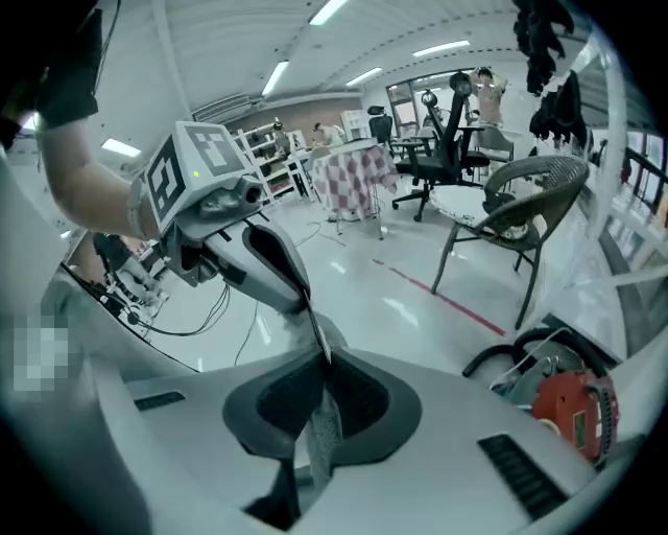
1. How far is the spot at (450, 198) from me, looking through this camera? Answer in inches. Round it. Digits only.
20
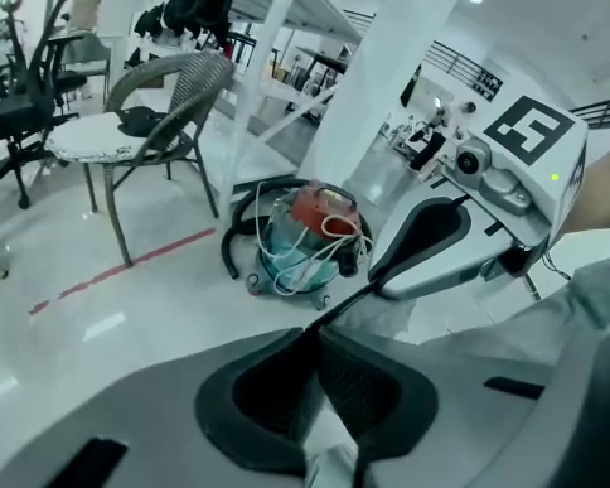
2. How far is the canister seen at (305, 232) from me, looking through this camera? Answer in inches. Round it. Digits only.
21
